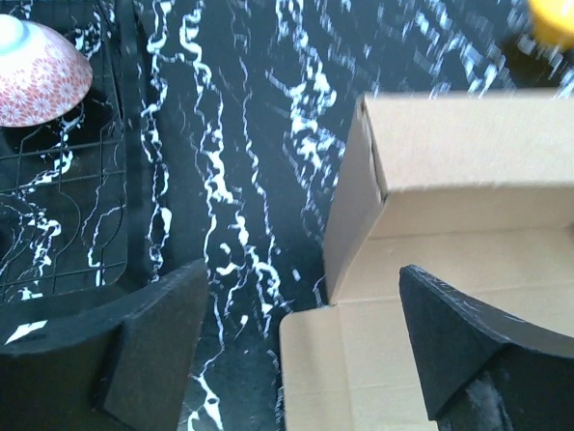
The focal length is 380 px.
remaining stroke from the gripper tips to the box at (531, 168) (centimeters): 6.0
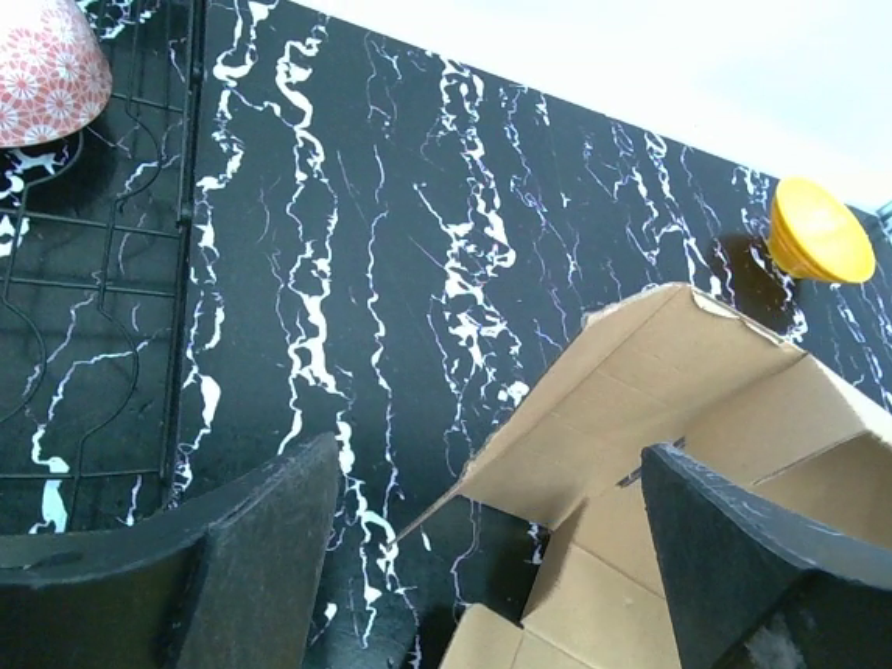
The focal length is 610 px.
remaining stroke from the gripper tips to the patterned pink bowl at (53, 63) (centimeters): 21.2
